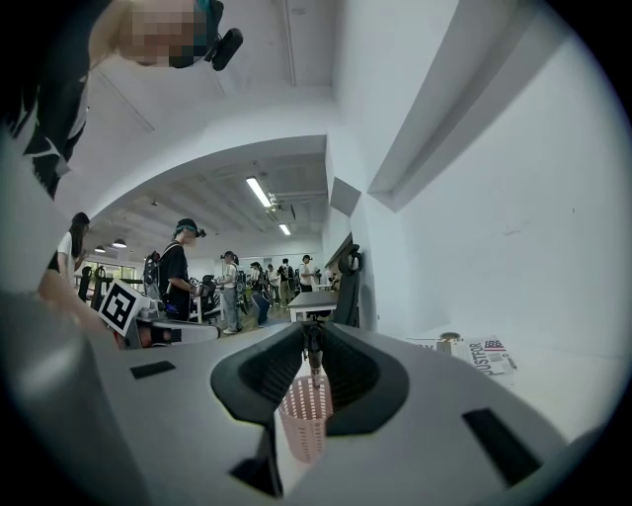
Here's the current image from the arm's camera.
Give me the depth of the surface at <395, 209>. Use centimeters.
83 cm.
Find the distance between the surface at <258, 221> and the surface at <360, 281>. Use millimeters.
4254 mm.
